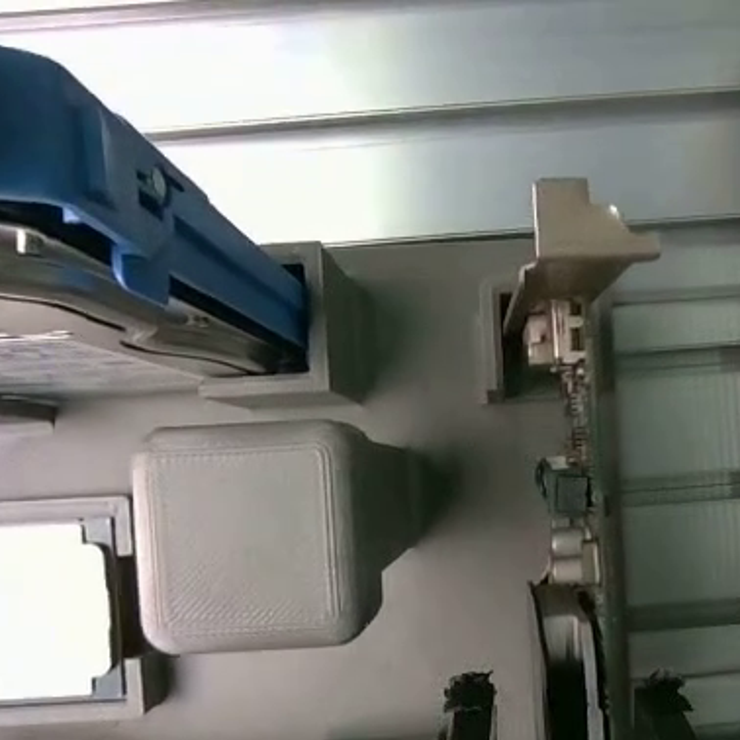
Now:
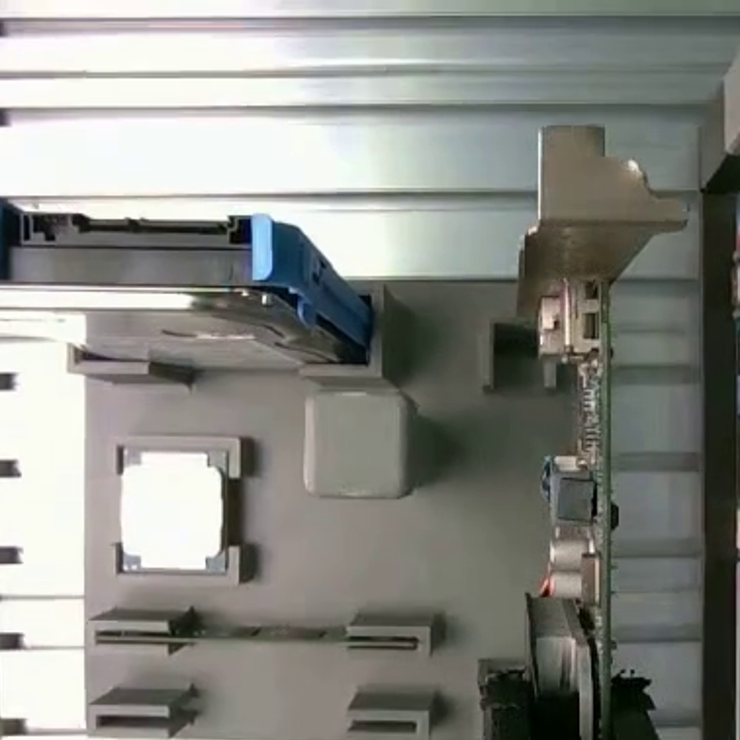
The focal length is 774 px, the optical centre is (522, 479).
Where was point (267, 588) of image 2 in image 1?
[187, 715]
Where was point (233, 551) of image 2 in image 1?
[132, 664]
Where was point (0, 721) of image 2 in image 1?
out of view
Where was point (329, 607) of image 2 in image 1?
[284, 735]
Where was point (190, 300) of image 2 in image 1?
out of view
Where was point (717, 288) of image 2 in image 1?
out of view
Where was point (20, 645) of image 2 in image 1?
out of view
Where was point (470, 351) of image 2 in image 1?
[463, 342]
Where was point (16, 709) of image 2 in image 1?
out of view
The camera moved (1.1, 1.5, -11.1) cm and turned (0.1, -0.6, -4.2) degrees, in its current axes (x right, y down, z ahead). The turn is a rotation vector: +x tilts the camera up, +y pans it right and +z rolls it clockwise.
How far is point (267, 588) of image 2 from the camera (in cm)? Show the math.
Same point in image 1: (187, 715)
Lens distortion: small
Corrected for the turn = (187, 715) rotated by (-0.1, 0.6, 4.2) degrees = (180, 691)
Shift in y = 691 − 588 = 103 px
Pixels from centre = 691 − 479 = 212 px
Depth = (focal length × move down − pixels from centre × move ahead) ÷ shift = (774 × 1.5 − 212 × (-11.1)) ÷ 103 = (1161 − (-2353.2)) ÷ 103 = 3514.2 ÷ 103 = 34.1 cm
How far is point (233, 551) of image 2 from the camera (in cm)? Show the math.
Same point in image 1: (132, 664)
Lens distortion: small
Corrected for the turn = (132, 664) rotated by (-0.1, 0.6, 4.2) degrees = (129, 636)
Shift in x = 129 − 233 = -104 px
Pixels from centre = 129 − 522 = -393 px
Depth = (focal length × move right − pixels from centre × move ahead) ÷ shift = (774 × 1.1 − (-393) × (-11.1)) ÷ (-104) = (851.4 − 4362.3) ÷ (-104) = -3510.9 ÷ (-104) = 33.8 cm
